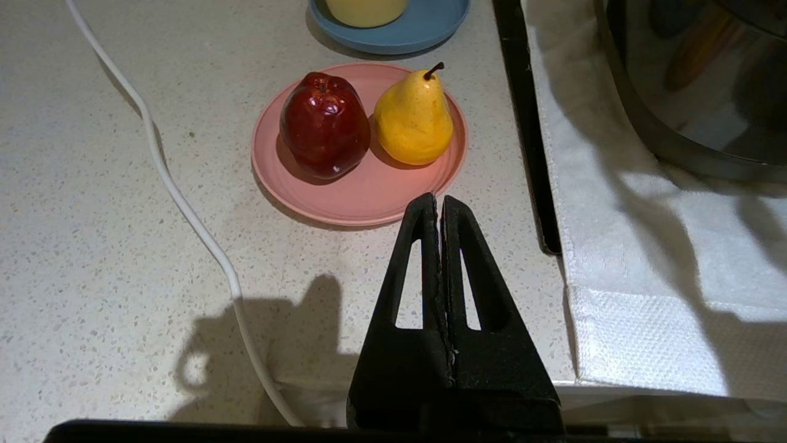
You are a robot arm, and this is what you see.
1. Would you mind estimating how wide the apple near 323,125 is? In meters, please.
0.071 m
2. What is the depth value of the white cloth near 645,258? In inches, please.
12.3 in
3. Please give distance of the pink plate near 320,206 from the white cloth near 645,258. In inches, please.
10.5 in
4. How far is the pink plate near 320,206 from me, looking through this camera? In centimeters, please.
33.5 cm
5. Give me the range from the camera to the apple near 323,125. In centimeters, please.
30.5 cm
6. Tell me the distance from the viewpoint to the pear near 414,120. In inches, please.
12.6 in
